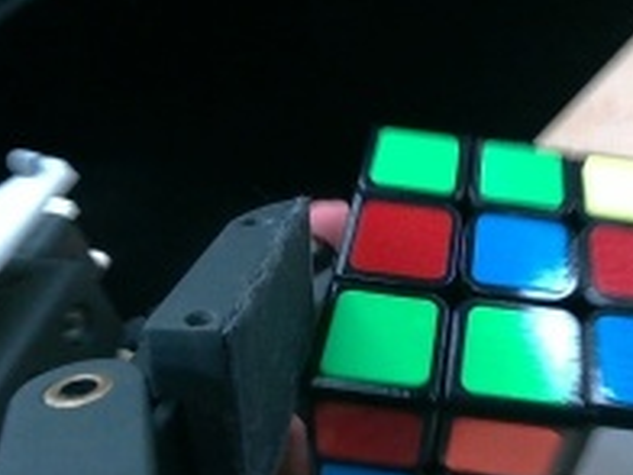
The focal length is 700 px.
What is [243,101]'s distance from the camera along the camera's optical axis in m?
1.074

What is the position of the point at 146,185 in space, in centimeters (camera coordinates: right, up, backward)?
(-23.2, 7.5, -105.5)

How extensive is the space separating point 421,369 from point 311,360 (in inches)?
0.57

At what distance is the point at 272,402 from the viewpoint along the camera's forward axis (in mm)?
83

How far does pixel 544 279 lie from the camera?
10.2 cm

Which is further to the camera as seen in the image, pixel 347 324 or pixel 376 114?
pixel 376 114

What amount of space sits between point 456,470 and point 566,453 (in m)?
0.015

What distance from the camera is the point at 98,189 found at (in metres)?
1.039

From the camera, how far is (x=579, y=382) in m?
0.087

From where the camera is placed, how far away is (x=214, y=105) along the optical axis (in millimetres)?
1064

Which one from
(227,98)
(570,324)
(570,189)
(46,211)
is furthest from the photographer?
(227,98)

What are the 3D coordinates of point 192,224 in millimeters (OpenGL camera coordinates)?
(-174, 20, -1078)

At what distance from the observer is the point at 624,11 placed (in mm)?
1248

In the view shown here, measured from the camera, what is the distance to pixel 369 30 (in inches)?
43.67

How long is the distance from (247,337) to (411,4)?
3.709 feet

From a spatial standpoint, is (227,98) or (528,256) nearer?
(528,256)

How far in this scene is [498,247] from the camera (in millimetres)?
109

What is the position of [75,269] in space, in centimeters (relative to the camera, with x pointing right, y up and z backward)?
(-4.9, -0.7, -16.2)

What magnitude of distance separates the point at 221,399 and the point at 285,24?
1058mm

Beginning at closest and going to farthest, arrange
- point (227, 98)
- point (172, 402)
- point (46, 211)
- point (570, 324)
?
point (172, 402) < point (570, 324) < point (46, 211) < point (227, 98)

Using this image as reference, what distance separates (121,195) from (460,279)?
3.246 ft

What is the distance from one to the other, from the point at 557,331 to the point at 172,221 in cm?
100.6

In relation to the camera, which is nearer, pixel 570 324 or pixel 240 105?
pixel 570 324
